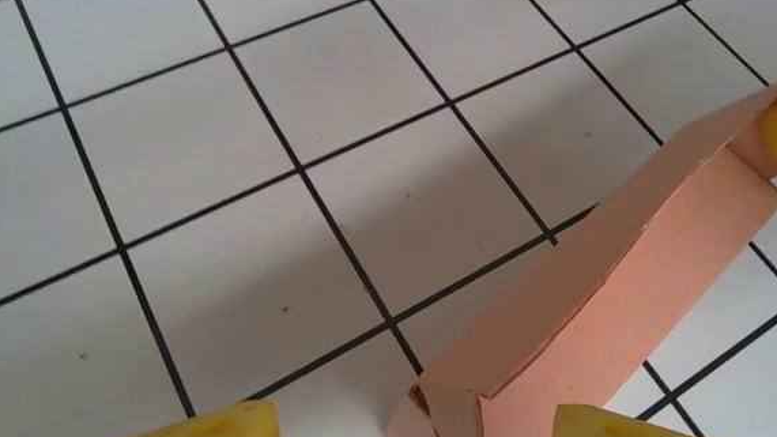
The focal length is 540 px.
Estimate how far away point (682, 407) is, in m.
0.26
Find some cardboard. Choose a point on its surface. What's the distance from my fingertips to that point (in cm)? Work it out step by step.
Where the fingertips would meet: pixel (415, 429), depth ≈ 9.4 cm
Cardboard: pixel (711, 189), depth ≈ 18.5 cm
Forward = object depth - fingertip depth = 18.5 - 9.4 = 9.1 cm
Right of the fingertips ≈ 10.4 cm
Down from the fingertips ≈ -4.9 cm
Total distance = √(forward² + right² + down²) = √(9.1² + 10.4² + (-4.9)²) = 14.7 cm
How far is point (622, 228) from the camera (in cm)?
16.5
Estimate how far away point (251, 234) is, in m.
0.28
